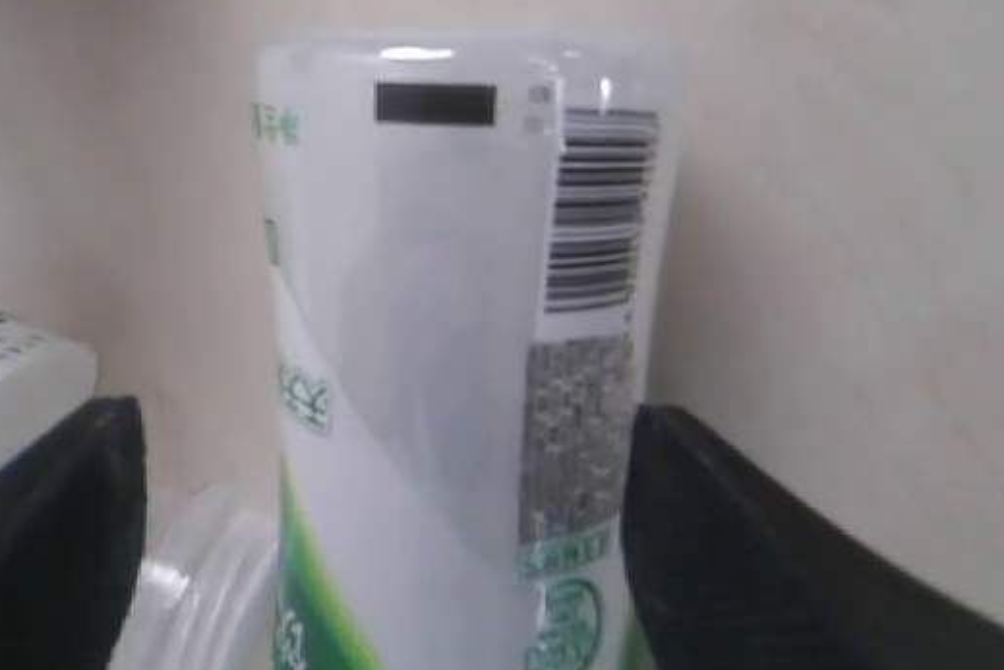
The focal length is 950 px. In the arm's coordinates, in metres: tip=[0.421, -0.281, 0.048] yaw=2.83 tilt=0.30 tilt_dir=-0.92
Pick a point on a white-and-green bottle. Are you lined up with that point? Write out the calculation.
White-and-green bottle: at (457, 378)
Spot straight below the gripper: (406, 455)
Gap right in the picture ~ 0.006 m
Gap up in the picture ~ 0.011 m
Picture right, in the arm's axes = (cos(yaw), sin(yaw)) = (cos(2.83), sin(2.83)) = (-0.952, 0.307)
Picture up, in the arm's axes = (-sin(yaw), cos(yaw)) = (-0.307, -0.952)
Move = gap right * picture right + gap up * picture up = 0.006 * (-0.952, 0.307) + 0.011 * (-0.307, -0.952) = (-0.009, -0.009) m
Target = tip + move = (0.421, -0.281) + (-0.009, -0.009) = (0.412, -0.290) m
Length of the move = sqrt((-0.009)**2 + (-0.009)**2) = 0.013 m
Lined up (within 0.02 m)? 0.013 < 0.02, so yes
